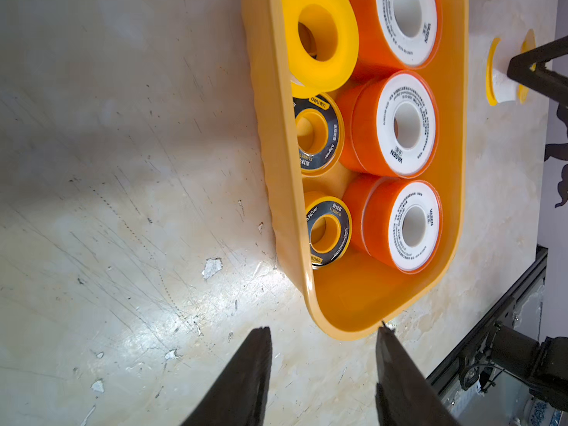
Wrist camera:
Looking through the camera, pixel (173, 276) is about 16.8 cm away.
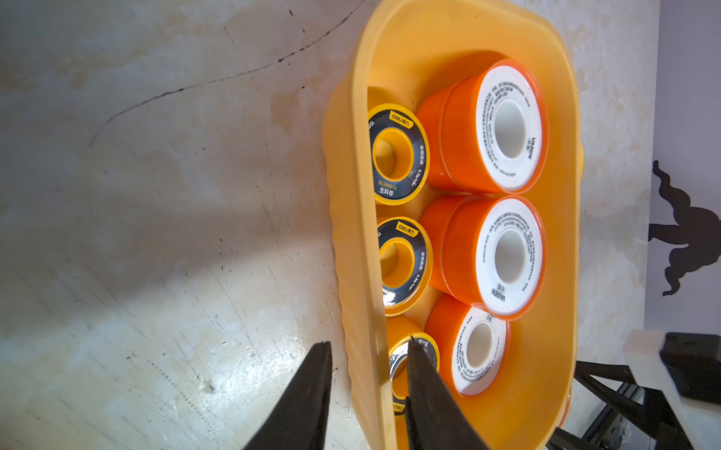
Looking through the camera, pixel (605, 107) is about 32.2 cm away.
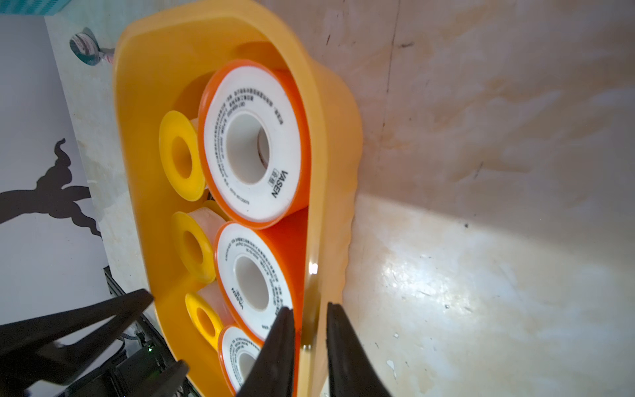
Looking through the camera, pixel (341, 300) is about 15.2 cm away.
